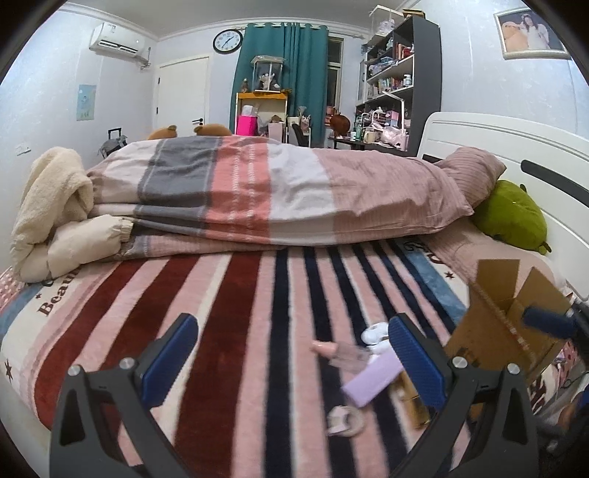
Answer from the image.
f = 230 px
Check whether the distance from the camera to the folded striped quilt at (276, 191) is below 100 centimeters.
Yep
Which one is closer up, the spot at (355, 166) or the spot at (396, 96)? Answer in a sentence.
Between the spot at (355, 166) and the spot at (396, 96), the one more in the foreground is the spot at (355, 166).
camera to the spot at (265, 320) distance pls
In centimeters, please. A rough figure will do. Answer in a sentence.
The spot at (265, 320) has a depth from the camera of 36 centimeters.
